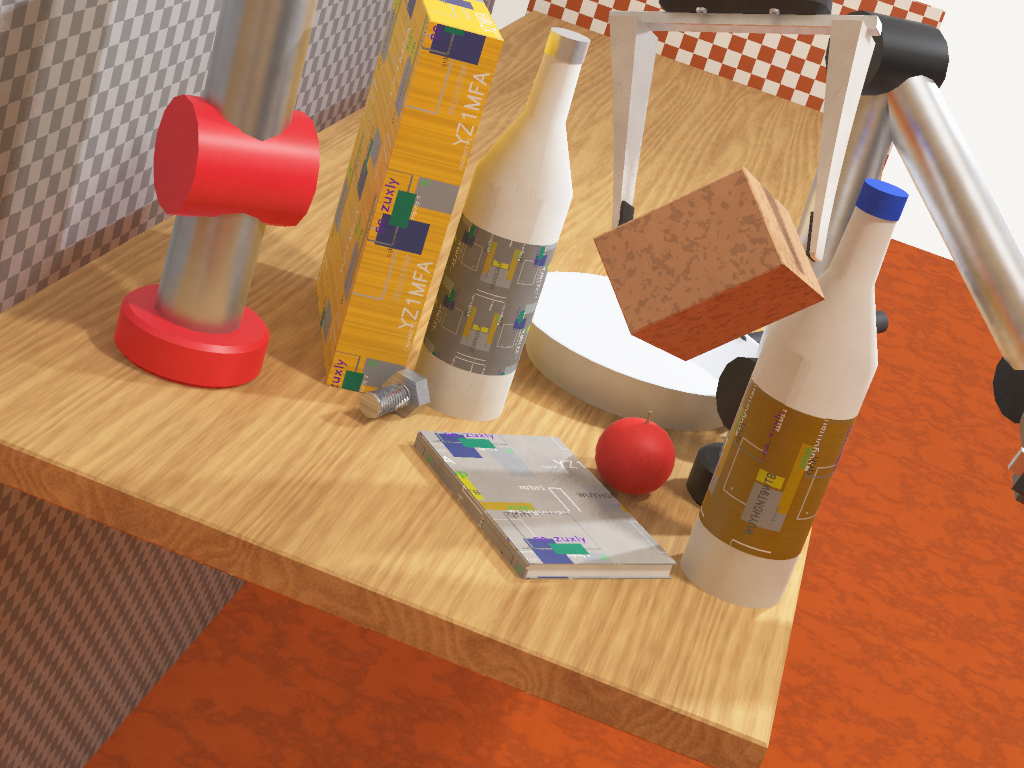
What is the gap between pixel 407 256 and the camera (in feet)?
4.39

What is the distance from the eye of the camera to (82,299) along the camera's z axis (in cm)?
138.4

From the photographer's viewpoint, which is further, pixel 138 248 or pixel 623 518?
pixel 138 248

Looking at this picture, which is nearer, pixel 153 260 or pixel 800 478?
pixel 800 478

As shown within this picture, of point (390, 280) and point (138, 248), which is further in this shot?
point (138, 248)

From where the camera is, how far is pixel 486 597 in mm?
1152

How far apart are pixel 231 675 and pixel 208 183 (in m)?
1.42

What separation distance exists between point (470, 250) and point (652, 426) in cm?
18.9

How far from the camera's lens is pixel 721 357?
5.369 feet

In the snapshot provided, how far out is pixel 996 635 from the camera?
11.153 feet

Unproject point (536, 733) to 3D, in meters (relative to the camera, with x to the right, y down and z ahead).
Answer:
(0.036, 0.510, 2.635)

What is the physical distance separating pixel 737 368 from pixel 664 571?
0.19m

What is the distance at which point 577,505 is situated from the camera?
1.28m

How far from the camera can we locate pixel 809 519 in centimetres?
123.4

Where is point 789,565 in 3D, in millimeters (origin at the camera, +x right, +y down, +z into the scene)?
(192, 125, 1247)

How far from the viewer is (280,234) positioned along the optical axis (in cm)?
164.4

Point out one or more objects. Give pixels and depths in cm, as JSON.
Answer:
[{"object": "bolt", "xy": [397, 396], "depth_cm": 134.0}, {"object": "box", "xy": [402, 185], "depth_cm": 131.4}]

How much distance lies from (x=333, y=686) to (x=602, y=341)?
112.2 cm
